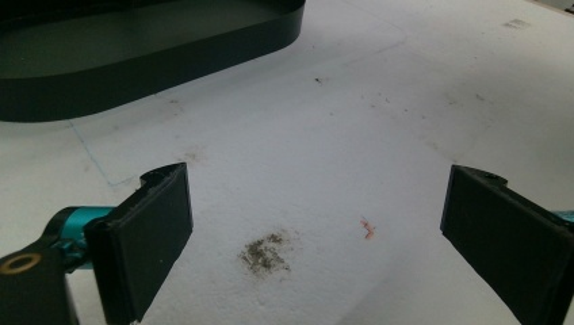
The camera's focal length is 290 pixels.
| point column 60, row 83 camera distance (metres) | 0.166 |
| point column 401, row 42 camera distance (metres) | 0.318 |
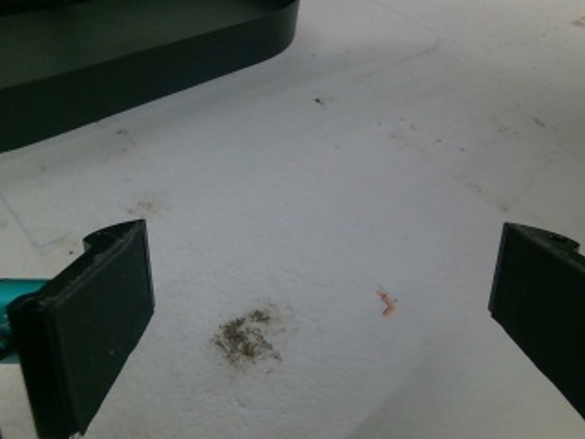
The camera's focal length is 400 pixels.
| point column 53, row 117 camera distance (metres) | 0.187 |
| point column 551, row 244 camera distance (metres) | 0.082 |
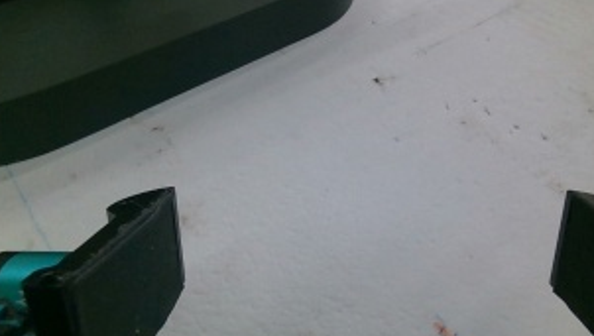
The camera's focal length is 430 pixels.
| point column 138, row 126 camera distance (metres) | 0.208 |
| point column 415, row 224 camera distance (metres) | 0.172 |
